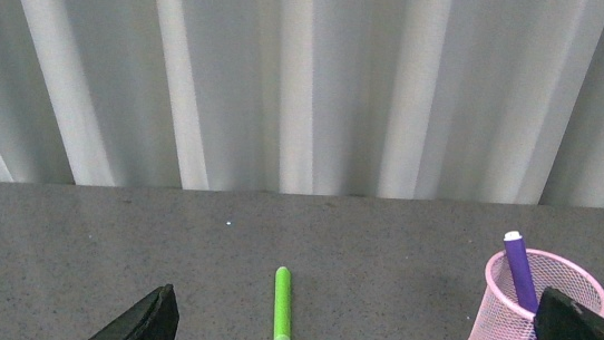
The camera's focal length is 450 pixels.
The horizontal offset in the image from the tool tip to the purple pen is 16 centimeters to the right.
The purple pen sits 37 centimeters from the camera.
